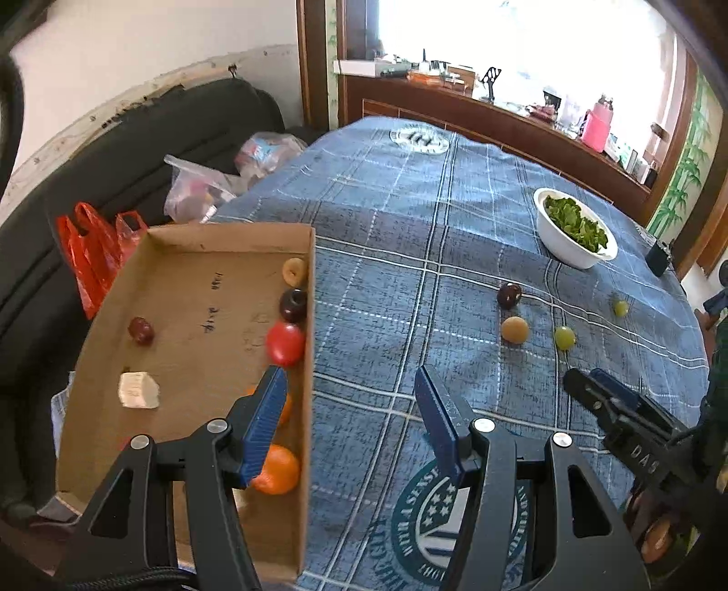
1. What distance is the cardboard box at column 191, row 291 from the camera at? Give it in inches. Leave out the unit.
10.0
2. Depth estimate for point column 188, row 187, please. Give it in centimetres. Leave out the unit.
72.7
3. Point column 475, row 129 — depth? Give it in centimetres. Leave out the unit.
68.2
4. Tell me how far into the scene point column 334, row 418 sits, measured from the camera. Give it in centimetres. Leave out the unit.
19.8
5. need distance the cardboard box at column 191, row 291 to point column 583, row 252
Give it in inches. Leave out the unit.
17.9
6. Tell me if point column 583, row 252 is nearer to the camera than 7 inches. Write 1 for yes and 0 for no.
0
